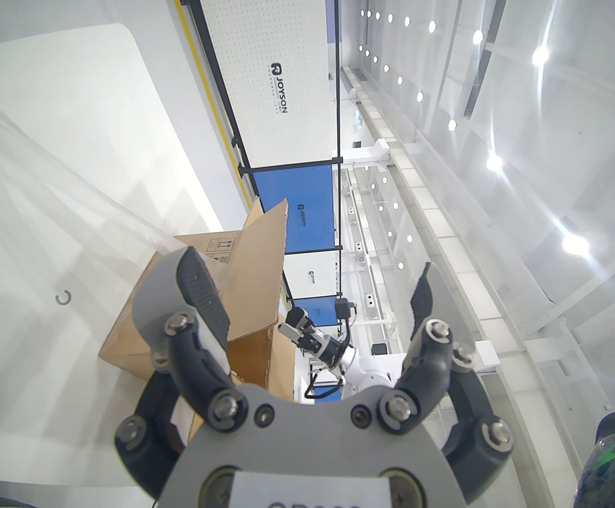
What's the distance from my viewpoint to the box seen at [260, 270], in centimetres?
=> 31.8 cm
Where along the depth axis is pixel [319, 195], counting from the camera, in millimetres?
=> 2968 mm
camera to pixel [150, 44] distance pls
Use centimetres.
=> 126.8 cm
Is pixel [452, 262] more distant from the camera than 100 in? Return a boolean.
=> true
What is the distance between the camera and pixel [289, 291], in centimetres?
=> 464.2 cm
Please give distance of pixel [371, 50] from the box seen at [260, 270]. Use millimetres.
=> 10269 mm
